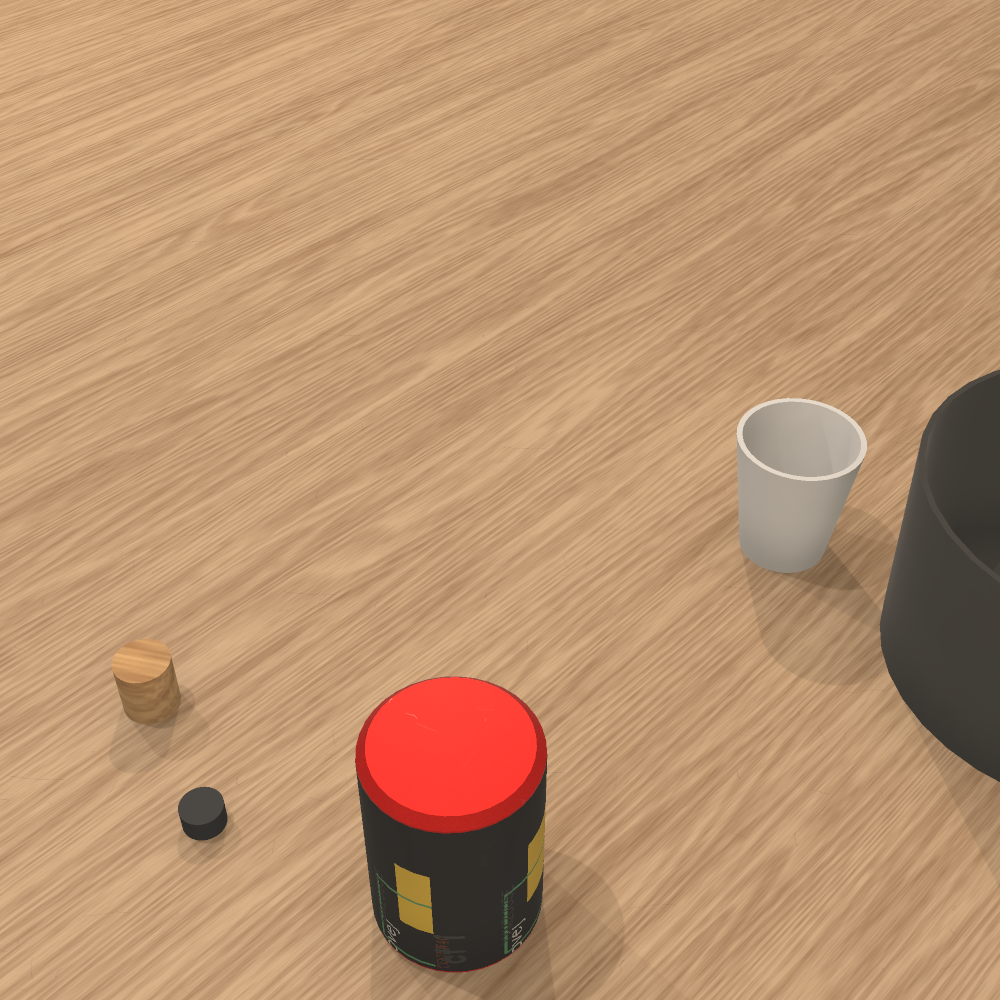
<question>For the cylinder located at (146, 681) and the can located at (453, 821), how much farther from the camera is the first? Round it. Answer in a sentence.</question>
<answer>From the viewpoint, the cylinder located at (146, 681) is farther than the can located at (453, 821) by approximately 6 inches.</answer>
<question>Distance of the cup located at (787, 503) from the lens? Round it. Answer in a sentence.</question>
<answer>In this image, the depth of the cup located at (787, 503) is roughly 28 inches.</answer>
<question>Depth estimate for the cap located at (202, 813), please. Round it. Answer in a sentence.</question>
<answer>The scene depth at the cap located at (202, 813) is 24 inches.</answer>
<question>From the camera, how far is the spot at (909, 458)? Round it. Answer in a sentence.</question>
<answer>The z-distance from the camera to the spot at (909, 458) is 32 inches.</answer>
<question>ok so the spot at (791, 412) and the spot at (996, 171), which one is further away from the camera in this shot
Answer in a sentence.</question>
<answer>Depth comparison of the spot at (791, 412) and the spot at (996, 171): the farther is the spot at (996, 171).</answer>
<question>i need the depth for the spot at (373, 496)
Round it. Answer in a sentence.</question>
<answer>From the lens, the spot at (373, 496) is about 31 inches away.</answer>
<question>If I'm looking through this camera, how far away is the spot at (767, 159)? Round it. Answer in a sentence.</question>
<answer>Seen from the camera, the spot at (767, 159) lies at a depth of 43 inches.</answer>
